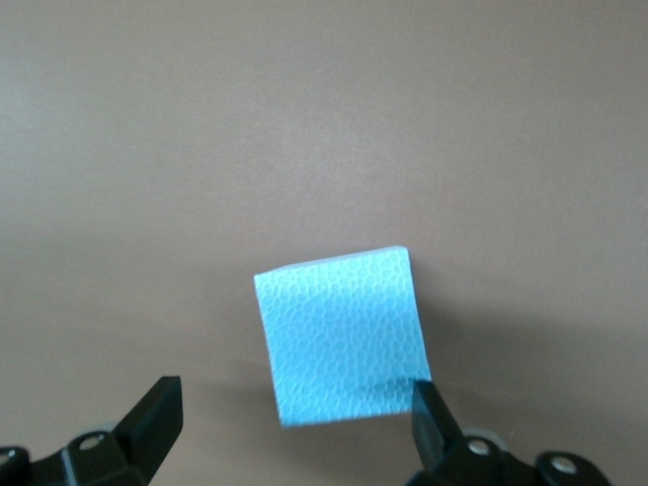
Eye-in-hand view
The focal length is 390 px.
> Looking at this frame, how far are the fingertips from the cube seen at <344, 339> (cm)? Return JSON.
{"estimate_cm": 2.7}
